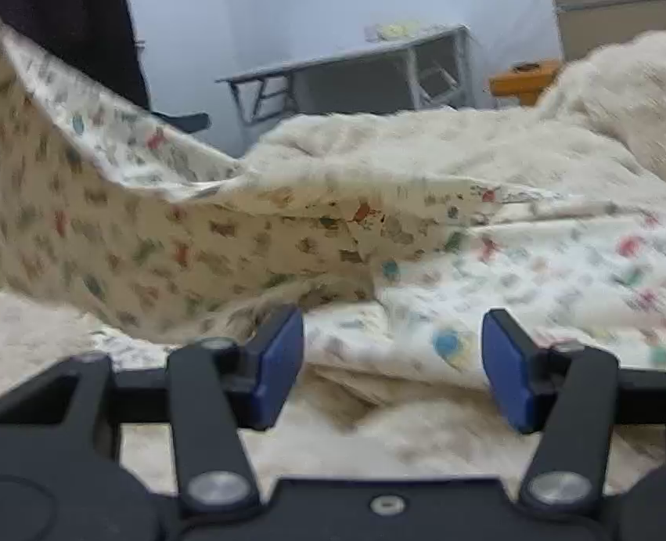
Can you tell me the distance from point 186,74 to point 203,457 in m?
2.705

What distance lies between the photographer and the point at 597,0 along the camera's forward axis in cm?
132.2

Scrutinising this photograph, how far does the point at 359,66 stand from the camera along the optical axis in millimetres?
2106

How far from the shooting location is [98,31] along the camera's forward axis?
81.51 inches

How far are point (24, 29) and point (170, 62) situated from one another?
75.6 centimetres

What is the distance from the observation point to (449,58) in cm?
201.0

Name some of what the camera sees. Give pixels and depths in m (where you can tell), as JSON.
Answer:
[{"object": "grey metal-legged desk", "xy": [347, 52]}, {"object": "orange box", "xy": [523, 82], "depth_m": 1.632}]

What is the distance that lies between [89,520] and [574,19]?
1.658 meters

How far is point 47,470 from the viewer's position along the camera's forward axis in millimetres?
60

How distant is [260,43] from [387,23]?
0.755m

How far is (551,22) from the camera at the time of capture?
175.8cm

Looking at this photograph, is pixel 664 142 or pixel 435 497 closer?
pixel 435 497

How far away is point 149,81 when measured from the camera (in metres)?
2.382

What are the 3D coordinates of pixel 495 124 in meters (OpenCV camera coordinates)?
(0.331, -0.295, 1.129)

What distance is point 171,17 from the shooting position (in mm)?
2433

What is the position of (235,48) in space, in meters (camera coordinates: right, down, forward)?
(-0.499, -1.082, 2.710)

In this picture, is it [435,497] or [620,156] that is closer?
[435,497]
